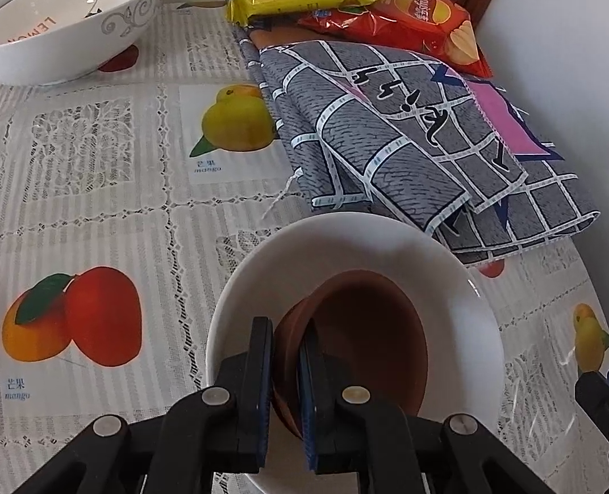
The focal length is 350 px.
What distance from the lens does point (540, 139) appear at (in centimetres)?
27.0

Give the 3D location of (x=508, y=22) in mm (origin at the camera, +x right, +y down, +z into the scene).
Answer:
(311, -330, 376)

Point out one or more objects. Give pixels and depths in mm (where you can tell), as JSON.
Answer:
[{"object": "brown clay bowl", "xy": [367, 345], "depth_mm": 131}, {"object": "large white bowl", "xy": [59, 26]}, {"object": "folded grey checked cloth", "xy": [407, 145], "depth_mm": 164}]

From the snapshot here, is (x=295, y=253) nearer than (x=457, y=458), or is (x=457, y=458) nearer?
(x=457, y=458)

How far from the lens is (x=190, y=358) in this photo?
0.509 feet

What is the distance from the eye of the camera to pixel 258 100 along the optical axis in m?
0.241

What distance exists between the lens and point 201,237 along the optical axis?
0.186 m

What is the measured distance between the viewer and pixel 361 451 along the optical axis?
64mm

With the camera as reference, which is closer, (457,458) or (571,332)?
(457,458)

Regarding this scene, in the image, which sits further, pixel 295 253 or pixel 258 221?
pixel 258 221

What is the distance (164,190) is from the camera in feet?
0.635

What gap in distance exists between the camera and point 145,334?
154 millimetres

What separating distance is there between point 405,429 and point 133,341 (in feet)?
0.445

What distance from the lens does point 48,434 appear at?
11.6 centimetres

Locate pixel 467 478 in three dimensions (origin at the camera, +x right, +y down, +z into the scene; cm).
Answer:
(3.1, 4.3, 5.0)

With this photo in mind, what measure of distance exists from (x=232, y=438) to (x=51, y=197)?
0.189 metres

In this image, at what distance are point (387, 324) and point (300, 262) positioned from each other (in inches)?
1.66

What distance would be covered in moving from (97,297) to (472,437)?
17.1 cm
